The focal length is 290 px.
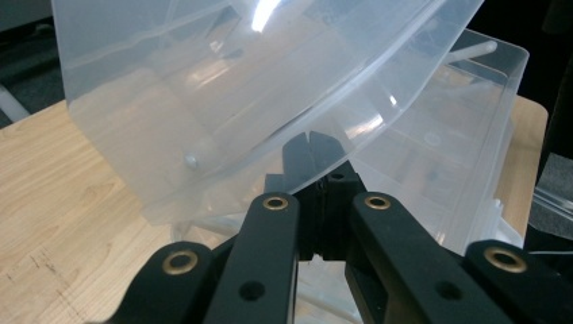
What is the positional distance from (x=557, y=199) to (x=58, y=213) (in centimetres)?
162.7

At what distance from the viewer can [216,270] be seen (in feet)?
0.220

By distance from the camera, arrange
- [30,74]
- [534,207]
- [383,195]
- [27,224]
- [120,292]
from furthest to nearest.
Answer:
[30,74]
[534,207]
[27,224]
[120,292]
[383,195]

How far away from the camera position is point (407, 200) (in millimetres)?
345

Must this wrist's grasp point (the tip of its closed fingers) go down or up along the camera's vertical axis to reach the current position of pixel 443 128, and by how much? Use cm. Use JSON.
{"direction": "up", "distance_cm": 5.0}

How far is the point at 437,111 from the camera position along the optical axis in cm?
44.0

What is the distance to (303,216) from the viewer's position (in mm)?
89

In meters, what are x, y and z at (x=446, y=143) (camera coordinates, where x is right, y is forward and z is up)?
(0.222, 0.406, 0.026)

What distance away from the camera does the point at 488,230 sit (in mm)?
332

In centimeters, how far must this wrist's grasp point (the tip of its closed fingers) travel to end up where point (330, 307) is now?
20.8

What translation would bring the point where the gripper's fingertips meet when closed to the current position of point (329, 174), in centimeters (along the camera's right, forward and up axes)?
(0.4, -1.9, -0.2)

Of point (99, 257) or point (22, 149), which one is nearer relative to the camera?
point (99, 257)

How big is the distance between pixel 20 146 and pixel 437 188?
0.519 meters

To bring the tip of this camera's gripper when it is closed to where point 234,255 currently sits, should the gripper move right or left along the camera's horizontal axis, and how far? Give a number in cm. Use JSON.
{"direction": "left", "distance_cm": 2.0}

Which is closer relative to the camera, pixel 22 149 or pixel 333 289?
pixel 333 289

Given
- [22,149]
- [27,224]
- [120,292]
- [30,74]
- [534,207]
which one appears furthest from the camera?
[30,74]

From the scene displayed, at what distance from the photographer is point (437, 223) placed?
33.0 centimetres

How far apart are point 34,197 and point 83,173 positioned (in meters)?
0.051

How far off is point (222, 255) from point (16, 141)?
1.453 feet

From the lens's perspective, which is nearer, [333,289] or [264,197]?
[264,197]

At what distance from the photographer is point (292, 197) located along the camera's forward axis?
0.082 m

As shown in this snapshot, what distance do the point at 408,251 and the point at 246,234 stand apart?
0.035 m

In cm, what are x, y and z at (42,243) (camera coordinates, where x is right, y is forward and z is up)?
(-24.2, 28.8, -8.1)

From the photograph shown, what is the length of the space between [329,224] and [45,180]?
379 mm

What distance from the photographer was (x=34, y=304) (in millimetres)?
255

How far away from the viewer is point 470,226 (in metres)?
0.332

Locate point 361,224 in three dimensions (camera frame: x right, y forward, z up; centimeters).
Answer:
(1.9, 7.3, -1.6)
